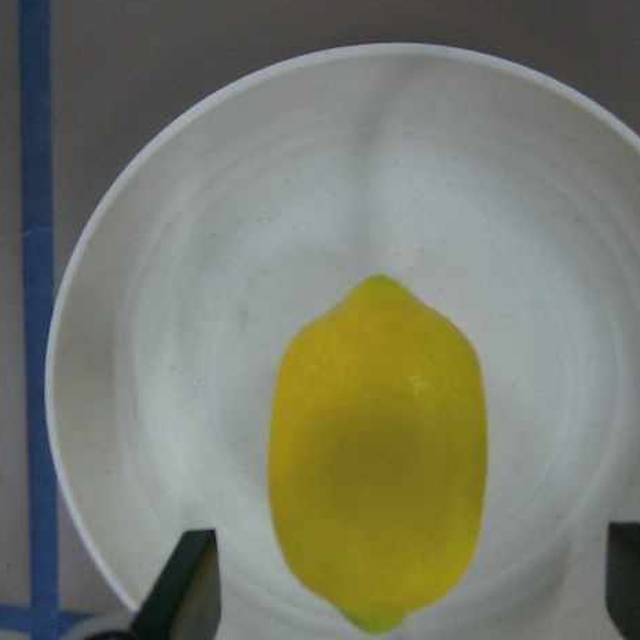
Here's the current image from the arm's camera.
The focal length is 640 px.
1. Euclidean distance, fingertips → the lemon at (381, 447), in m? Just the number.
0.031
